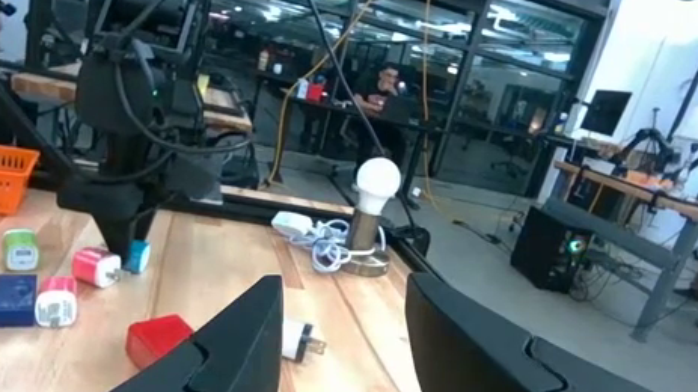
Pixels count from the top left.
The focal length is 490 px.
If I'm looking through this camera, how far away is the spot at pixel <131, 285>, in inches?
18.9 in.

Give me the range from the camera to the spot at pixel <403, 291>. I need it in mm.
641 mm.

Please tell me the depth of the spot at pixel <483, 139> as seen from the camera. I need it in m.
4.616 m.

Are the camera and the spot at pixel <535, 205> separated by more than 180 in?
No.

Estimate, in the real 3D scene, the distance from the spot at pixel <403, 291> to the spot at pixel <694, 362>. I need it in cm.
273.9 cm.

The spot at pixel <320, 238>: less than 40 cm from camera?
No.

